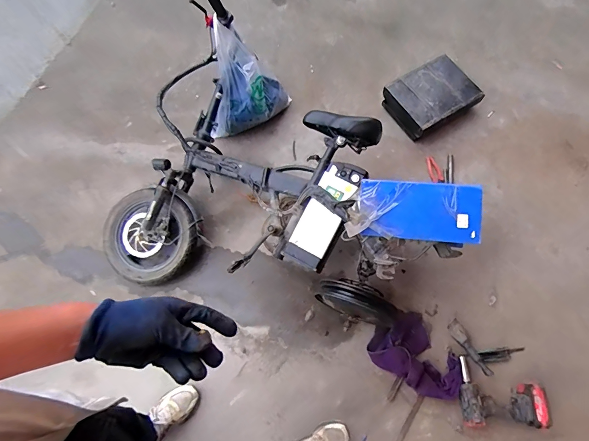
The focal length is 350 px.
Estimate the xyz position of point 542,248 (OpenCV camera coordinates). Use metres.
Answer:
(0.875, 0.097, 1.189)

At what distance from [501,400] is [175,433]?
991mm

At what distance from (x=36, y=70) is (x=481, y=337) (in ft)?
6.086

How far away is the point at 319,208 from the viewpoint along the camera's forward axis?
44.17 inches

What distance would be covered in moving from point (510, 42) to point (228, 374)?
1755 mm

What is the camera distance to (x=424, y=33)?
1513mm

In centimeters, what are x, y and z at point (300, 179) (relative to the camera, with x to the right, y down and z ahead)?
(2.2, -13.7, 118.2)

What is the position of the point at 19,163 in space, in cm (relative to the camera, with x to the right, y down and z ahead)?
(-98.4, -20.8, 135.5)

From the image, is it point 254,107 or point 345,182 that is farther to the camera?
point 254,107

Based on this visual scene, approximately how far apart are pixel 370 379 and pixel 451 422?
0.904 feet

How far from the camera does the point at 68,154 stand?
1.411 metres

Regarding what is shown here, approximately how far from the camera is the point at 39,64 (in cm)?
138.2

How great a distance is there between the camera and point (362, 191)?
104.7 cm

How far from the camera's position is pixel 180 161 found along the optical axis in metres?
1.462

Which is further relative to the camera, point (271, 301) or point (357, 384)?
point (271, 301)

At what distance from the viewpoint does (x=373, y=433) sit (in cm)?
107.6

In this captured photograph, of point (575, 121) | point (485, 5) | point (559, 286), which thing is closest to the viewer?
point (559, 286)

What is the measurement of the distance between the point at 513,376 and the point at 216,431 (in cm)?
93.8

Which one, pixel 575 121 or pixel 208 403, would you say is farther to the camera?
pixel 575 121

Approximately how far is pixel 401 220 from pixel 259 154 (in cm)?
69.9

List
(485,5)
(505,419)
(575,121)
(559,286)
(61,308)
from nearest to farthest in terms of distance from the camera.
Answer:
(61,308), (505,419), (559,286), (575,121), (485,5)

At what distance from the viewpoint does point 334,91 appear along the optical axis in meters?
1.501

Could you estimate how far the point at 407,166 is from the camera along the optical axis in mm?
1337
